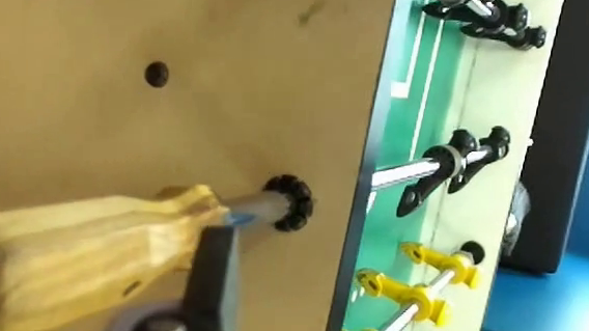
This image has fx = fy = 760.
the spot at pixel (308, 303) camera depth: 0.38 m.
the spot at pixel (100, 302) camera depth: 0.22 m.
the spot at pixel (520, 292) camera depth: 2.66 m.
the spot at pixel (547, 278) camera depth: 2.96 m.
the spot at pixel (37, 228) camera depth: 0.20 m.
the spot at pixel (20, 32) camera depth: 0.44 m.
